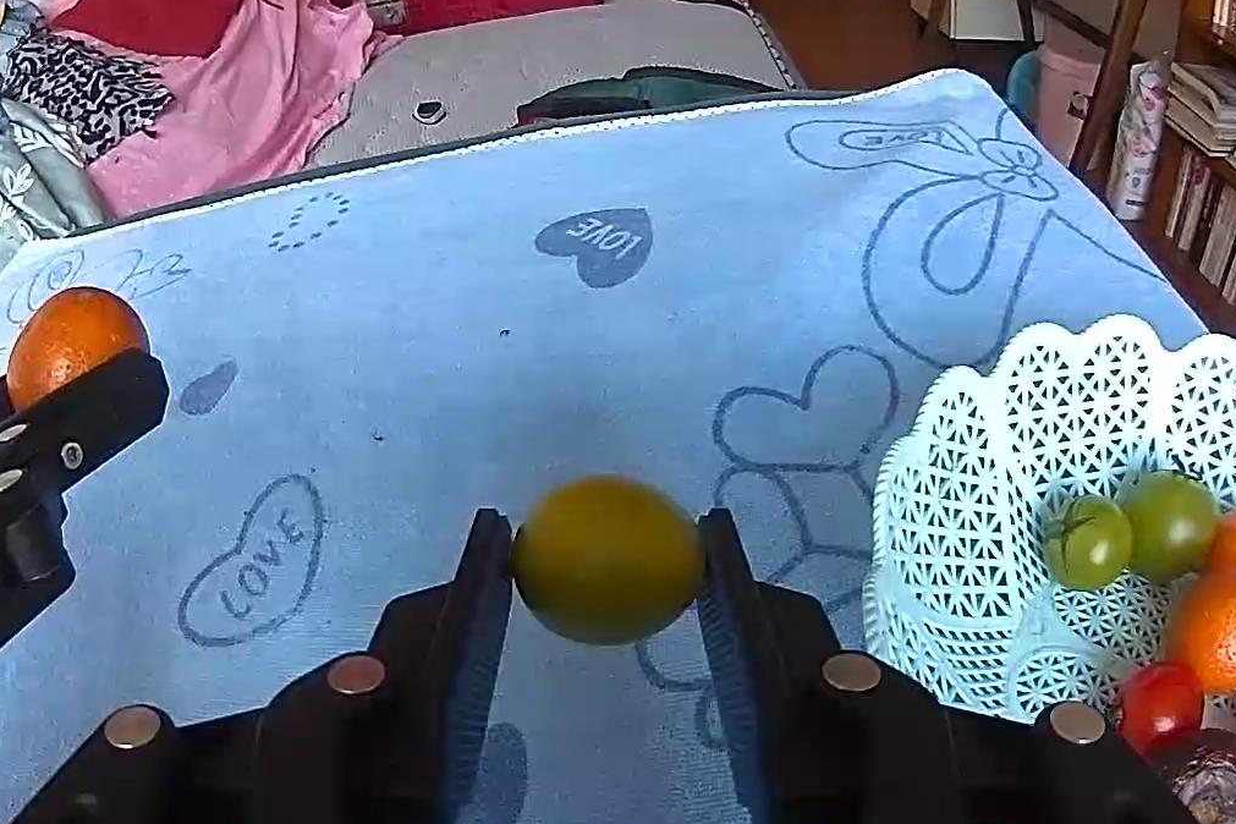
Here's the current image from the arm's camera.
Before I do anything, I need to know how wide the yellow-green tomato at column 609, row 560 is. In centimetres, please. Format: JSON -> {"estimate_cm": 2.8}
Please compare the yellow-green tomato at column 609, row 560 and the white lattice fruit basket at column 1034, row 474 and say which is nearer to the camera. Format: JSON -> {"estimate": "yellow-green tomato"}
